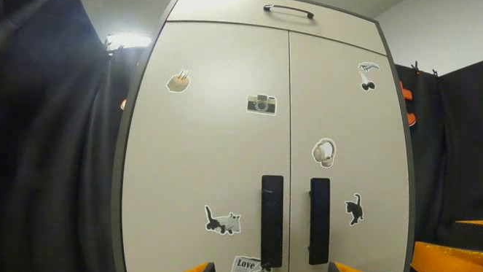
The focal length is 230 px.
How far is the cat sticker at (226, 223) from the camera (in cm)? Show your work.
Physical span ≈ 5.0 cm
Opposite edges: (206, 217), (240, 227)
Span in the image = √((240 − 206)² + (227 − 217)²) = 35 px
Depth = focal length × physical span / span in the image = 230 × 5.0 / 35 = 32.9 cm
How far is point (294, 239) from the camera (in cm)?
33.4
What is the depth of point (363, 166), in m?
0.38
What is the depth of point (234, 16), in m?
0.39
